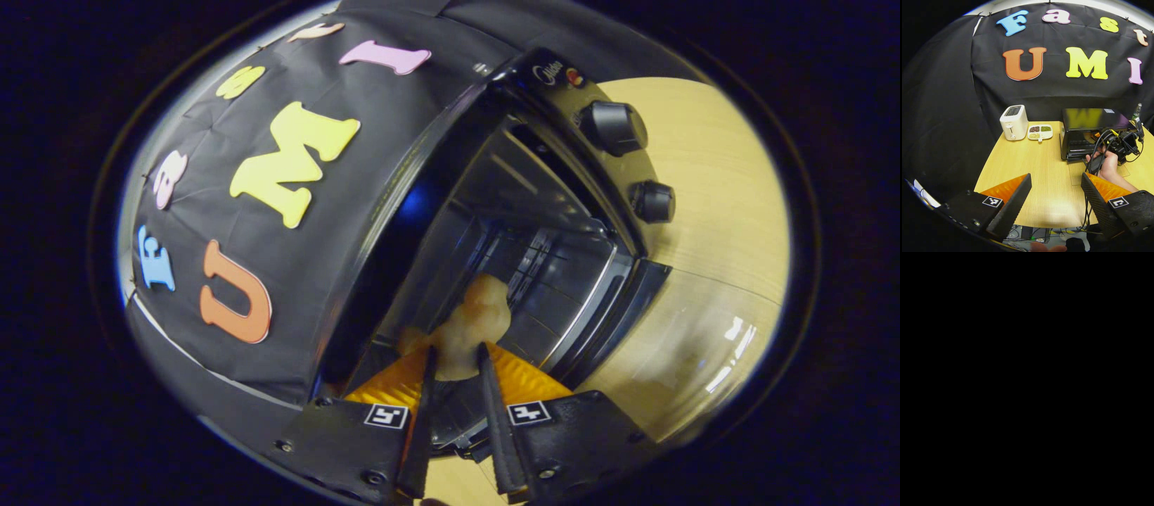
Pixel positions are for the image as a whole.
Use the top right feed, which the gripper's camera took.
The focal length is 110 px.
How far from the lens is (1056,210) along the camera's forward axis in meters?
0.256

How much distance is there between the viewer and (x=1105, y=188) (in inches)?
3.06

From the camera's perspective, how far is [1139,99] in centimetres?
57.3

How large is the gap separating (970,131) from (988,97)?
321 mm

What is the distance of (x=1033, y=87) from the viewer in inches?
29.87

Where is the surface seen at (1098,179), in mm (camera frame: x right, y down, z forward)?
(78, 74, 98)

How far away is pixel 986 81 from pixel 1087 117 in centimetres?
72.6

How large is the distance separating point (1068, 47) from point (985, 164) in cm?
95.4

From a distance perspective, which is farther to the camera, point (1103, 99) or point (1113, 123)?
point (1103, 99)

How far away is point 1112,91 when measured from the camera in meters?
0.649

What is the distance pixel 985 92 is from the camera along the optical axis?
79.0 cm

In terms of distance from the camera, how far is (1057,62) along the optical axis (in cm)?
64.4

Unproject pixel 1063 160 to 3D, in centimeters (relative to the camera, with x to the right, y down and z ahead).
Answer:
(15.1, 17.5, 45.5)

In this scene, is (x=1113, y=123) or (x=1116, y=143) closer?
(x=1116, y=143)

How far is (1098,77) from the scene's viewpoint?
637mm

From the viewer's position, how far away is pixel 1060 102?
0.781 m

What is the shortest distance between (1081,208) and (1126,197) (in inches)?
12.51

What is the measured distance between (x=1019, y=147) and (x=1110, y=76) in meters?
0.860

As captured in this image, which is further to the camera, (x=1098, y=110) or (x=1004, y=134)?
(x=1004, y=134)

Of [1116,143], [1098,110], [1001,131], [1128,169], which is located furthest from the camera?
[1001,131]

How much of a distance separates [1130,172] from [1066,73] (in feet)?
2.577

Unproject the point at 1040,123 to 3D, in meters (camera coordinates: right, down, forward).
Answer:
(0.089, -0.024, 0.801)

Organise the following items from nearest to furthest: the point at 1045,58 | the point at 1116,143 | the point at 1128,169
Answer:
the point at 1116,143 → the point at 1128,169 → the point at 1045,58
